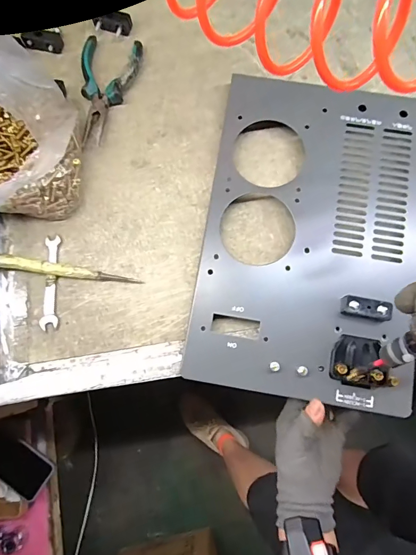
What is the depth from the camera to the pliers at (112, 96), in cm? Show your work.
Opposite edges: (96, 36), (83, 145)
True size across the view ~ 14.0 cm
Size in the image = sqrt((96 - 83)**2 + (145 - 36)**2) = 110 px
Focal length ~ 380 px
Distance from the camera = focal length * true size / size in the image = 380 * 14.0 / 110 = 48.4 cm
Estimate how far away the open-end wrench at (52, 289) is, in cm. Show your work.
Opposite edges: (50, 236), (47, 330)
True size across the view ~ 11.1 cm
Size in the image = sqrt((50 - 47)**2 + (330 - 236)**2) = 94 px
Distance from the camera = focal length * true size / size in the image = 380 * 11.1 / 94 = 44.9 cm
